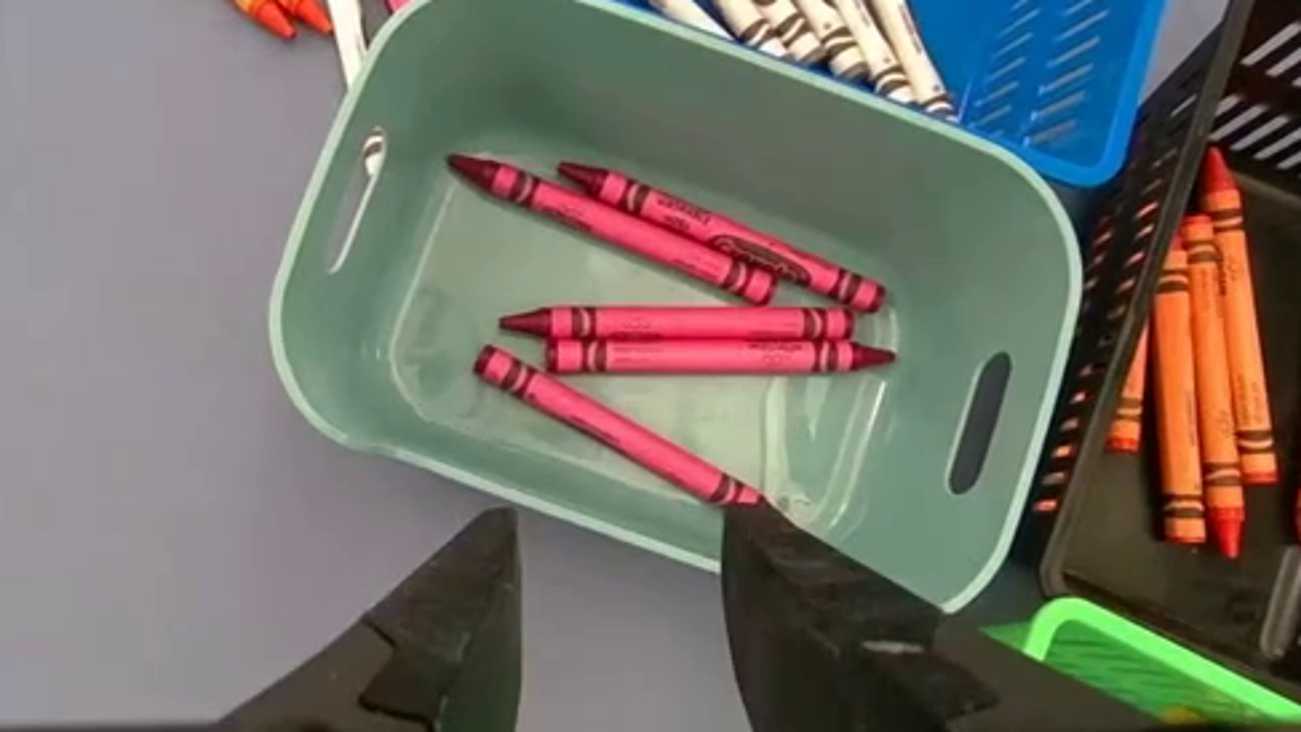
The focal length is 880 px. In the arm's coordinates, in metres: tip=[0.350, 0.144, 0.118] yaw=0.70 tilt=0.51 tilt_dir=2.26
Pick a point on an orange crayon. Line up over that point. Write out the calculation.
Orange crayon: pixel (1254, 431)
Where the gripper would land: (579, 553)
Offset right in the picture ≈ 0.178 m
Offset up in the picture ≈ 0.031 m
Picture right, in the arm's axes = (cos(yaw), sin(yaw)) = (cos(0.70), sin(0.70)) = (0.765, 0.644)
Picture up, in the arm's axes = (-sin(yaw), cos(yaw)) = (-0.644, 0.765)
Move = offset right · picture right + offset up · picture up = 0.178 · (0.765, 0.644) + 0.031 · (-0.644, 0.765) = (0.116, 0.138) m
New position = tip + move = (0.350, 0.144) + (0.116, 0.138) = (0.466, 0.282) m
Distance to move = √(0.116² + 0.138²) = 0.180 m
Lined up before the move (within 0.02 m)? 0.180 ≥ 0.02, so no
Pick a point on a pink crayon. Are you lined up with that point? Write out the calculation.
Pink crayon: pixel (506, 183)
Where the gripper would land: (579, 553)
Offset right in the picture ≈ -0.019 m
Offset up in the picture ≈ 0.094 m
Picture right, in the arm's axes = (cos(yaw), sin(yaw)) = (cos(0.70), sin(0.70)) = (0.765, 0.644)
Picture up, in the arm's axes = (-sin(yaw), cos(yaw)) = (-0.644, 0.765)
Move = offset right · picture right + offset up · picture up = -0.019 · (0.765, 0.644) + 0.094 · (-0.644, 0.765) = (-0.075, 0.060) m
New position = tip + move = (0.350, 0.144) + (-0.075, 0.060) = (0.275, 0.204) m
Distance to move = √((-0.075)² + 0.060²) = 0.096 m
Lined up (within 0.02 m)? 0.096 ≥ 0.02, so no
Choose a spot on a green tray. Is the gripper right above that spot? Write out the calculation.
Green tray: pixel (524, 70)
Where the gripper would land: (579, 553)
Offset right in the picture ≈ -0.013 m
Offset up in the picture ≈ 0.112 m
Picture right, in the arm's axes = (cos(yaw), sin(yaw)) = (cos(0.70), sin(0.70)) = (0.765, 0.644)
Picture up, in the arm's axes = (-sin(yaw), cos(yaw)) = (-0.644, 0.765)
Move = offset right · picture right + offset up · picture up = -0.013 · (0.765, 0.644) + 0.112 · (-0.644, 0.765) = (-0.082, 0.077) m
New position = tip + move = (0.350, 0.144) + (-0.082, 0.077) = (0.268, 0.221) m
Distance to move = √((-0.082)² + 0.077²) = 0.112 m
Lined up (within 0.02 m)? 0.112 ≥ 0.02, so no
